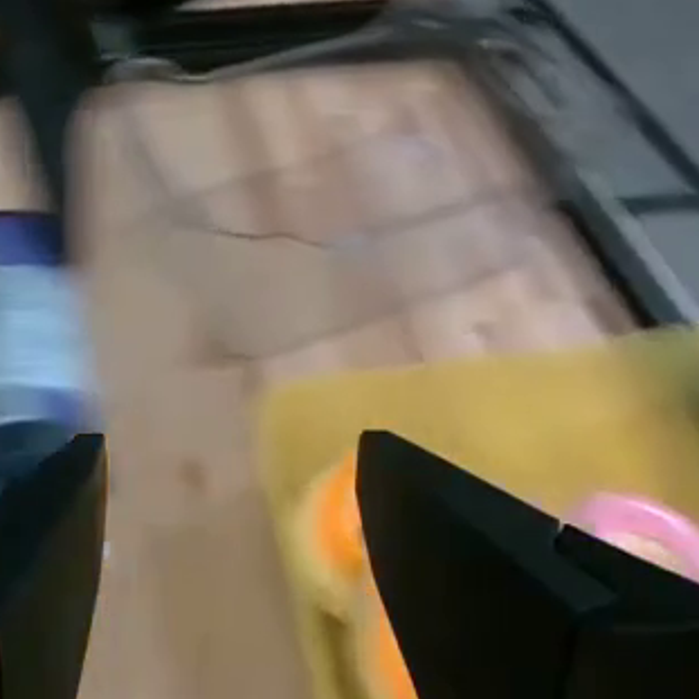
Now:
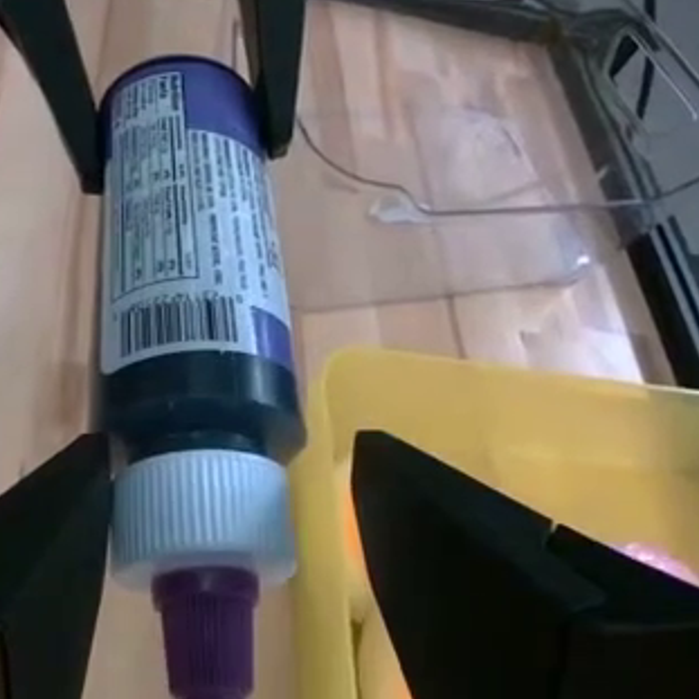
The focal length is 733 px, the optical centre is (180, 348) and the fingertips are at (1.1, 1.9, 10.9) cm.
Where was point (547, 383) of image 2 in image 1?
[504, 363]
